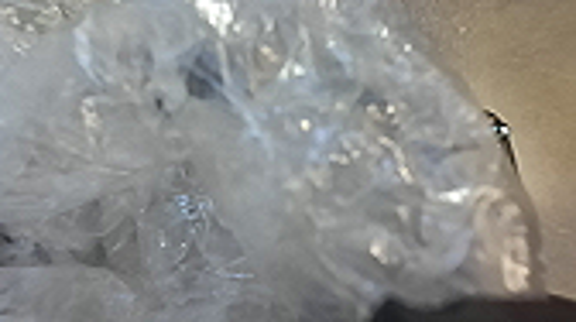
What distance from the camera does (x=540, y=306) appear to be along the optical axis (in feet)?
0.271

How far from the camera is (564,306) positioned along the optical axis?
0.086 m

